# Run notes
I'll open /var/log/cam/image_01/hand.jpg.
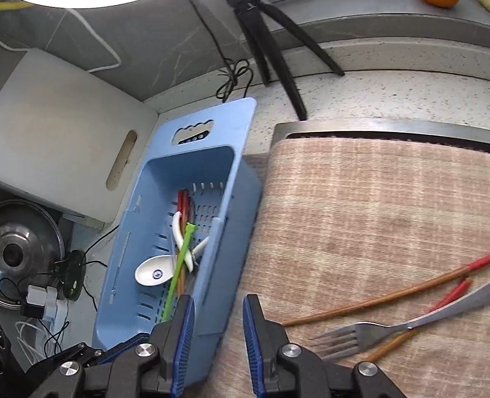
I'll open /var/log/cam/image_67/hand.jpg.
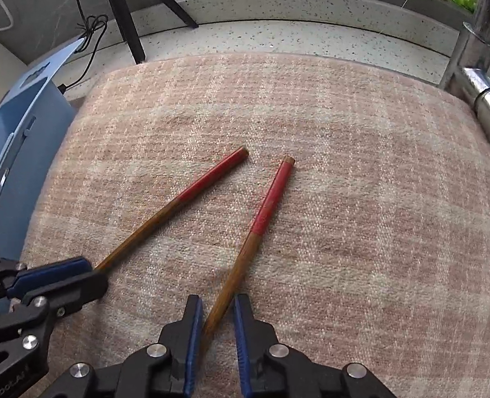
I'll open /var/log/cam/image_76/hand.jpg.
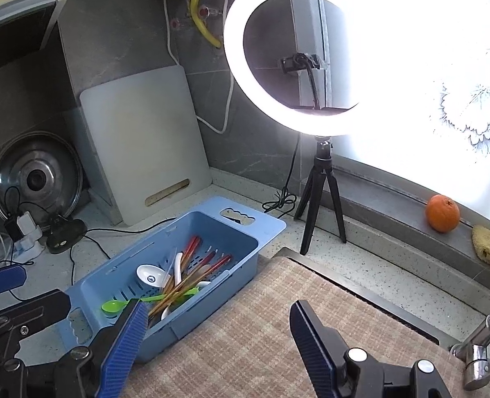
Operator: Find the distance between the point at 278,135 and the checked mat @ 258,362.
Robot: 0.421 m
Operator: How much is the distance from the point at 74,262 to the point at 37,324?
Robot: 0.494 m
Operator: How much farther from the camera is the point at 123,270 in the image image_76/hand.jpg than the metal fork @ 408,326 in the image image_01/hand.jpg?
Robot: 0.242 m
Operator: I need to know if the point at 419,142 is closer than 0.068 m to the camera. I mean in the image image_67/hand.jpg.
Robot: nope
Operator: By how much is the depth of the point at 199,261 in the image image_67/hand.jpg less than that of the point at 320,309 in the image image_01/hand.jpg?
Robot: 0.061 m
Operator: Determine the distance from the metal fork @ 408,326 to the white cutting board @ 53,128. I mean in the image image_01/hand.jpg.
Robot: 0.583 m
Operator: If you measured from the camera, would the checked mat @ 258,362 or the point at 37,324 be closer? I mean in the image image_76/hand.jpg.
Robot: the point at 37,324
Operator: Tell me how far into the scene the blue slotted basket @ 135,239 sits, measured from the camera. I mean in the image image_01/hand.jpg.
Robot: 0.319 m
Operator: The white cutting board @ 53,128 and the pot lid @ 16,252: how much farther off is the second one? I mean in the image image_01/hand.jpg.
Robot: 0.065 m
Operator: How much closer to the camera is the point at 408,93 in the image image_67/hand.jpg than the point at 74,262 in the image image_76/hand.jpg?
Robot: 0.328 m
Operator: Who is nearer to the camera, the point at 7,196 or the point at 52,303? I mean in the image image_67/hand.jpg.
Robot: the point at 52,303
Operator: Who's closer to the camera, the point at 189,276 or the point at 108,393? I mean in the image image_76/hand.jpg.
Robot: the point at 108,393
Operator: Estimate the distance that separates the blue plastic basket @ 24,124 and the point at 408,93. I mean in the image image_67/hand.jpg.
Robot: 0.313 m
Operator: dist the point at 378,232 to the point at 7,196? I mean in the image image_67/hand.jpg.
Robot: 0.274 m
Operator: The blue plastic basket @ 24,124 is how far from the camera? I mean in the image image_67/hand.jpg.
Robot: 0.154 m
